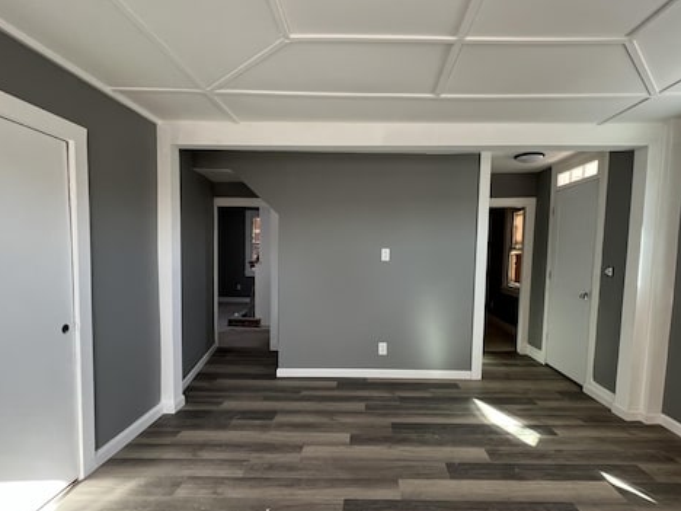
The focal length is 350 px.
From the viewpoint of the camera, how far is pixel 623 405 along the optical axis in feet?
8.84

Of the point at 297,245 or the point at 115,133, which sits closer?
the point at 115,133

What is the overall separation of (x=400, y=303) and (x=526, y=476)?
6.21ft

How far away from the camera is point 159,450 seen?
2430mm

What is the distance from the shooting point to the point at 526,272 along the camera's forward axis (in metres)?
4.53

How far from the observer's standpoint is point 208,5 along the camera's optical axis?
1.56 meters

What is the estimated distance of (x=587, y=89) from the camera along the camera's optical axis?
6.78 feet

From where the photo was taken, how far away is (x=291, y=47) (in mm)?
1813

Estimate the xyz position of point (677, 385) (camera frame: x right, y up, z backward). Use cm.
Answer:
(260, -100, -246)

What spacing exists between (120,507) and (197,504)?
0.39 metres

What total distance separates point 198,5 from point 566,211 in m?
3.87

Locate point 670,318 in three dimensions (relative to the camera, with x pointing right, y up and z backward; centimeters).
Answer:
(263, -50, -258)

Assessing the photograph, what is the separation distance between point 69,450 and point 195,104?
7.47 ft

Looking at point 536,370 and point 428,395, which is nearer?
point 428,395

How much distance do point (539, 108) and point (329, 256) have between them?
7.17 ft

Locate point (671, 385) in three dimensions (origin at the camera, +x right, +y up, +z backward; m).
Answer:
(2.60, -1.02, -2.51)

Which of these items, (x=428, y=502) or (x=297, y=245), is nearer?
(x=428, y=502)

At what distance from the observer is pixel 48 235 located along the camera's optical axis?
1.98 meters

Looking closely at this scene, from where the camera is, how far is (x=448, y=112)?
2529 mm

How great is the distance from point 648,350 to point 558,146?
5.92 feet

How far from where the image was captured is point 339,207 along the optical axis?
11.9 ft

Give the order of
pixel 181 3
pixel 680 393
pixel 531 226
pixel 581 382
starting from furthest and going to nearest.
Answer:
1. pixel 531 226
2. pixel 581 382
3. pixel 680 393
4. pixel 181 3

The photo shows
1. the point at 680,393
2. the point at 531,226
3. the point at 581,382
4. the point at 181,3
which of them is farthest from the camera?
the point at 531,226
